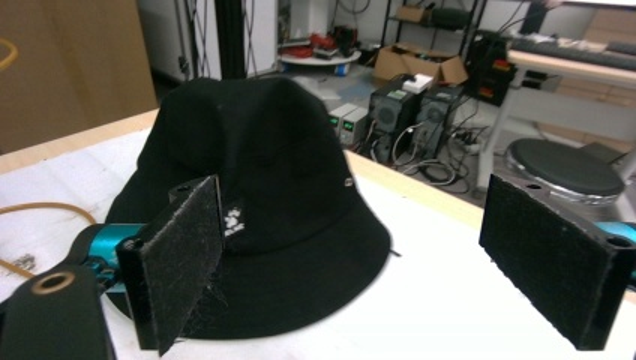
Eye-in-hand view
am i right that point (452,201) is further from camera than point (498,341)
yes
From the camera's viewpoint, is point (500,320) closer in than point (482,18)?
yes
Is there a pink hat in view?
no
